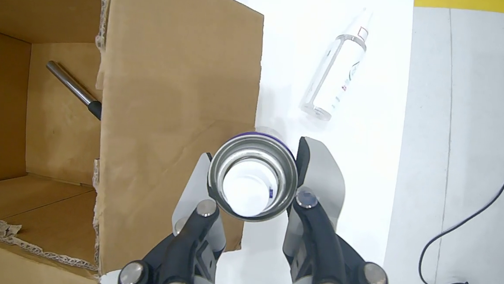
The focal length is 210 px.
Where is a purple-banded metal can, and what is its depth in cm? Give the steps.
Position in the image: (234, 160)
Endpoints: (207, 176), (297, 176)
Span in pixels = 297 - 207 = 90 px
Real span: about 4.2 cm
Distance = focal length * real span / span in pixels = 210 * 4.2 / 90 = 9.8 cm
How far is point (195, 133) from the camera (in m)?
0.19
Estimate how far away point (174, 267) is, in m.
0.07
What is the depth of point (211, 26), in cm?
17.7
